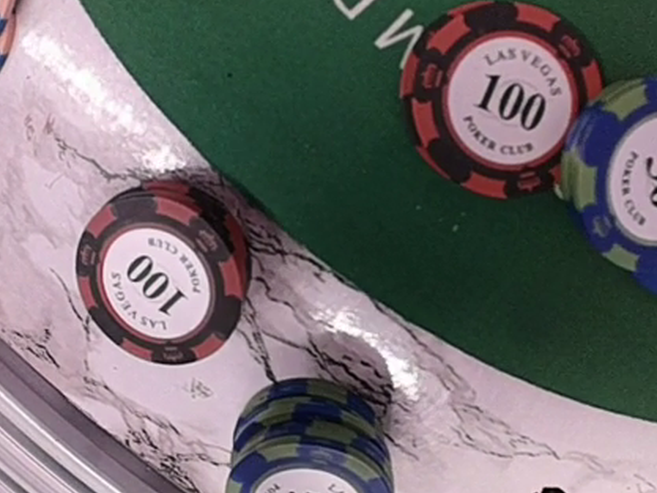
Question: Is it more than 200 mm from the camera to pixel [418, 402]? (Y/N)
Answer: N.

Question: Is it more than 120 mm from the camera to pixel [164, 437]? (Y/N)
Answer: Y.

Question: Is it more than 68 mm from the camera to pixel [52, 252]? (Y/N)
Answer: Y.

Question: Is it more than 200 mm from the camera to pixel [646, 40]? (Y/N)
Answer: N.

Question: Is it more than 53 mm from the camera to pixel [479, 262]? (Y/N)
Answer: Y.

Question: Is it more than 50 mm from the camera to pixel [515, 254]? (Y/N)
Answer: Y.

